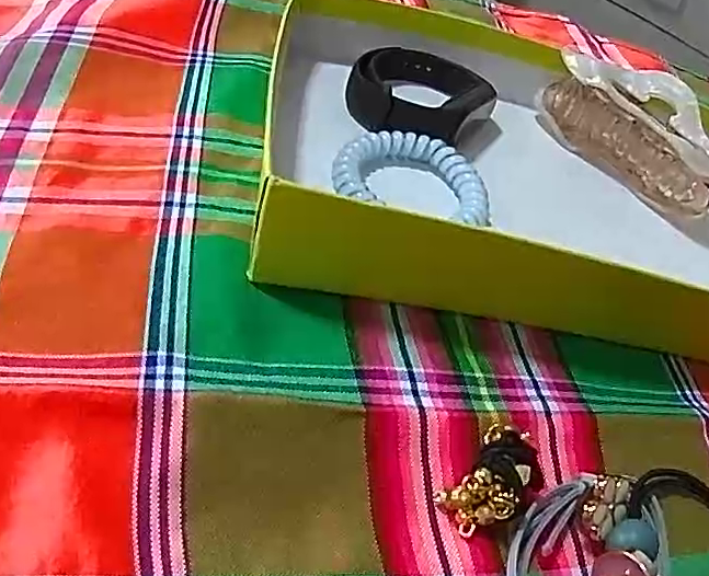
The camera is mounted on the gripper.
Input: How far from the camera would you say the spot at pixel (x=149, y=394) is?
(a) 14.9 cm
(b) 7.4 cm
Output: a
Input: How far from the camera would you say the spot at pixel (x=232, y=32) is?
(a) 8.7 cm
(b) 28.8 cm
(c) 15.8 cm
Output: b
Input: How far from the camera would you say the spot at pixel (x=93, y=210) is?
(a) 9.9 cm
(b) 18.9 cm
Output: b
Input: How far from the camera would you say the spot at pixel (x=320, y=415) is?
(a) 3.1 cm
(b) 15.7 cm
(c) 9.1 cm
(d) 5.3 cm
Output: b
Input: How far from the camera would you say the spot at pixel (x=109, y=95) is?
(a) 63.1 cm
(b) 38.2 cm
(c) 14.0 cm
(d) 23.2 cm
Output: d
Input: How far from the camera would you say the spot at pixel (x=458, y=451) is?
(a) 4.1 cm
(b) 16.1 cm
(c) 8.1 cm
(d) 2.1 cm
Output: b
